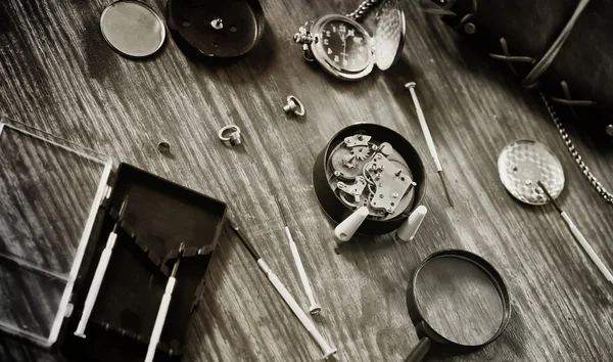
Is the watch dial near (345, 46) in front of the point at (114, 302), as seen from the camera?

No

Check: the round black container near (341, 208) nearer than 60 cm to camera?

Yes

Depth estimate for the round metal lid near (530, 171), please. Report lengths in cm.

56.0 cm, roughly.

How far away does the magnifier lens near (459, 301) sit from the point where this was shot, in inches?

It's roughly 19.8 in from the lens.

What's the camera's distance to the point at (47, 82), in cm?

48.9 cm from the camera.

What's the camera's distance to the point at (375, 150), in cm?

Approximately 51.8 cm.

